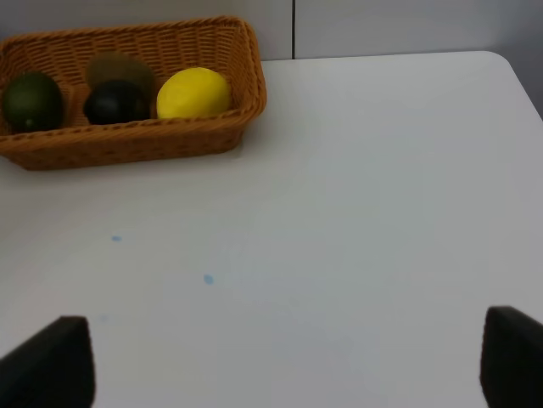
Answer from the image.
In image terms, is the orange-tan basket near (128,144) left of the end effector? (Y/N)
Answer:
Y
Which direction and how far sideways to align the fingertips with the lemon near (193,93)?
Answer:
80 millimeters left
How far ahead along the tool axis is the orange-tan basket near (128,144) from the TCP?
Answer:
397 millimeters
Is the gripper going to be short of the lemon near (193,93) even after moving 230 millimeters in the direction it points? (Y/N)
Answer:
Y
